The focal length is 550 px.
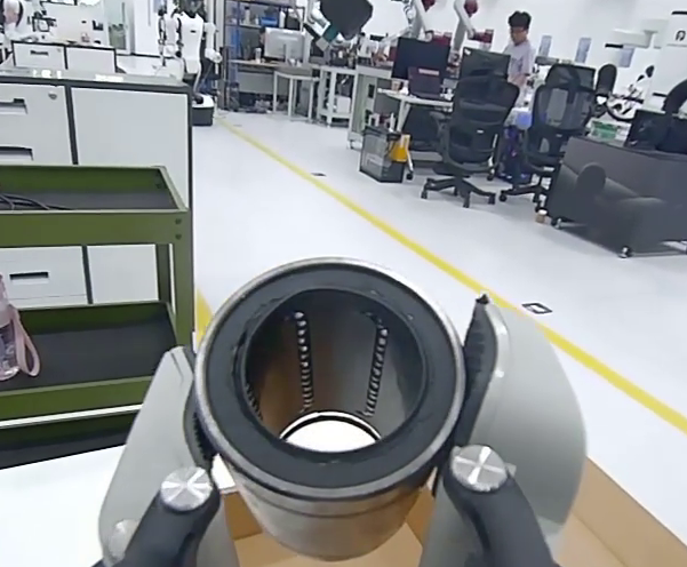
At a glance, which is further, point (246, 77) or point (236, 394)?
point (246, 77)

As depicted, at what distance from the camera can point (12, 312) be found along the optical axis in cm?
101.8

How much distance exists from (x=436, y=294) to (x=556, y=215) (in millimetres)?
1741

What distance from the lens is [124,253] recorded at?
6.248 feet

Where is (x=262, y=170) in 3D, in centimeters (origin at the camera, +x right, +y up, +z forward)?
(-62.6, 85.6, 431.0)

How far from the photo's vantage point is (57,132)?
165.1 centimetres

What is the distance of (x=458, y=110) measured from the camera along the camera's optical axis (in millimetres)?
4084

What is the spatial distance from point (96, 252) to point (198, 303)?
1.583 feet

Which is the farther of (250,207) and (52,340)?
(250,207)

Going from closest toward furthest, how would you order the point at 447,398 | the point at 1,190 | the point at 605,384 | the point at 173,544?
the point at 173,544 → the point at 447,398 → the point at 1,190 → the point at 605,384

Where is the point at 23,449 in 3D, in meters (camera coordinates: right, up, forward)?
(-0.656, -0.336, 1.084)

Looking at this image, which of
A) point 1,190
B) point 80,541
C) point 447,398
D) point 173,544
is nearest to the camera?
point 173,544

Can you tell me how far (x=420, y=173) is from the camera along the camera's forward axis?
4.580 metres

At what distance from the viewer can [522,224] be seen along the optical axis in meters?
3.733

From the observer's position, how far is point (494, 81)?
4.014m

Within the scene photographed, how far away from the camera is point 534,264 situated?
9.912 feet

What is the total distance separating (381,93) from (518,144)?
45.80 inches

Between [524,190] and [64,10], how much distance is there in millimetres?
4378

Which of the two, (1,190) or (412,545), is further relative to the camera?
(1,190)

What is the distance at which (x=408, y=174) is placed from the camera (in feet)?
14.709

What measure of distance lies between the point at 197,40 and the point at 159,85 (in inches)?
178.72

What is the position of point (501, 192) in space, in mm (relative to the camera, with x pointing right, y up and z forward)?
(1208, 702, 4265)

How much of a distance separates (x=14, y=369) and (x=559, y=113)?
4.141m
